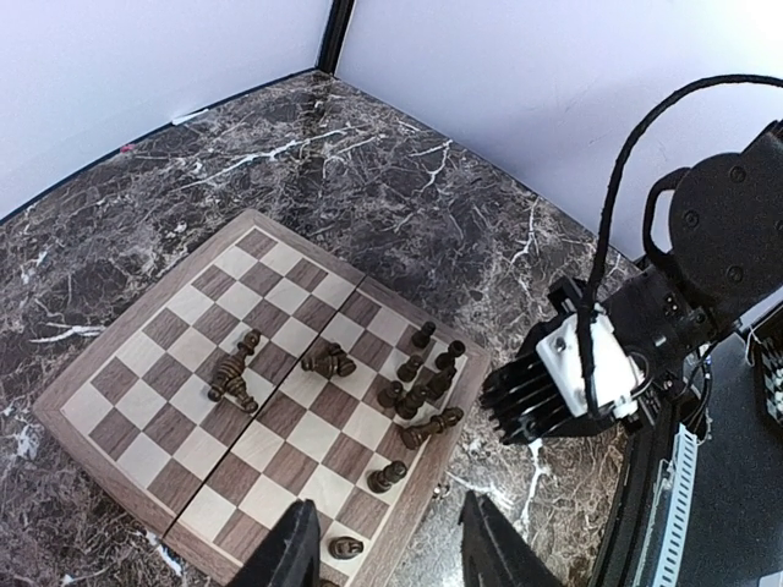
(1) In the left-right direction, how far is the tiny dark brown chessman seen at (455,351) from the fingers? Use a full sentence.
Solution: I need to move sideways to line up with the tiny dark brown chessman seen at (455,351), and the move is 5.8 cm right.
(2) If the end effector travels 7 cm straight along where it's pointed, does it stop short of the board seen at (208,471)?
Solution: Yes
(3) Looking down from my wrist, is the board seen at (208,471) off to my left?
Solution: Yes
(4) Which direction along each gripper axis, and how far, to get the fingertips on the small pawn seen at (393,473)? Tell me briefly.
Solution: Go 0.5 cm right, 11.9 cm down and 12.1 cm forward.
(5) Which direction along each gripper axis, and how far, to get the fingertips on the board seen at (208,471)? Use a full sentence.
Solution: Move the gripper 12.2 cm left, 12.8 cm down and 12.2 cm forward.
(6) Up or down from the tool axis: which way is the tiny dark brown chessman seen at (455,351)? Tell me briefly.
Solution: Go down.
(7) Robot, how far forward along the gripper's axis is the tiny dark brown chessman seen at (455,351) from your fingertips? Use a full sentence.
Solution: Only counting the approach direction, the tiny dark brown chessman seen at (455,351) is forward of the fingertip plane by 23.2 cm.
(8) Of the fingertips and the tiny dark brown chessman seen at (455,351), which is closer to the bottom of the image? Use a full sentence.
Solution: The fingertips are closer to the bottom edge than the tiny dark brown chessman seen at (455,351).
